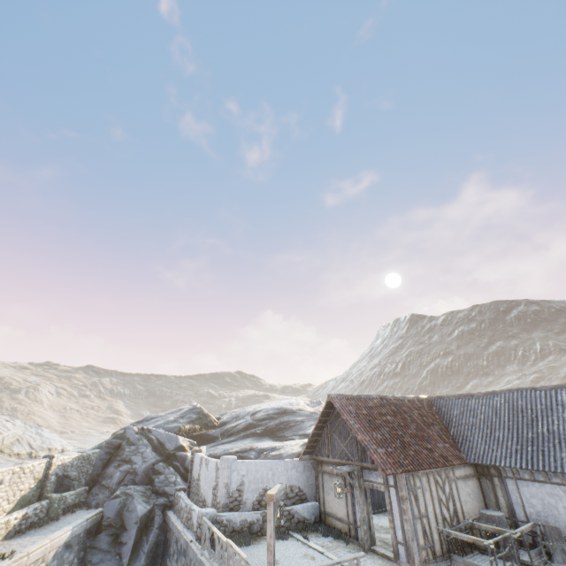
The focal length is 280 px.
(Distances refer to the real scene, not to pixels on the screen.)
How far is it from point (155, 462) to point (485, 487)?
65.4 ft

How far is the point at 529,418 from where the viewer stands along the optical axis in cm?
1265

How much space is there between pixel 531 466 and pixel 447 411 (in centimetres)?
493

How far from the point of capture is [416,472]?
11.6 meters

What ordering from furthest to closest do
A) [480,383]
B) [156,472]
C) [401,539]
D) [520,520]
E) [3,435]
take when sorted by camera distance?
[480,383] → [3,435] → [156,472] → [520,520] → [401,539]

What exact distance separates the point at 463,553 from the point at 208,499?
12.0m

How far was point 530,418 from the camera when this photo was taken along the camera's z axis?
496 inches

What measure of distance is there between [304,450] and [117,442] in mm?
15491

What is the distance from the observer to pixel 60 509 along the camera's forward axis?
1730 centimetres

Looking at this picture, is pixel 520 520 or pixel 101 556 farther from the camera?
pixel 101 556

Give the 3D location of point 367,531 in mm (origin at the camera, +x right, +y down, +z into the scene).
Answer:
(3537, 10426, 11852)

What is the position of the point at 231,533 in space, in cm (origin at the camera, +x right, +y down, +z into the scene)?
(-237, 1148, 1296)

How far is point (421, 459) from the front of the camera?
1212 centimetres

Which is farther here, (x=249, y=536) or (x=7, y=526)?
(x=7, y=526)

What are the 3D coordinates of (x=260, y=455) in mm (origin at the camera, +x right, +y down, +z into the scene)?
(-1726, 13231, 21656)

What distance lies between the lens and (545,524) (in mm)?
10758

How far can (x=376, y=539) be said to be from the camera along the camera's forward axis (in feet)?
41.8

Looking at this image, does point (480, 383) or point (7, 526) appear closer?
point (7, 526)

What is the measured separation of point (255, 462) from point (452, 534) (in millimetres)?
8932

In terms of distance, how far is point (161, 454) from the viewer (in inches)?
833

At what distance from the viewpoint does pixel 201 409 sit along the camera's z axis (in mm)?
30094

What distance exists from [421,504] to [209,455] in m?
17.6

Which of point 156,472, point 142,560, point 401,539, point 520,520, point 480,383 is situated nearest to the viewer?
point 401,539
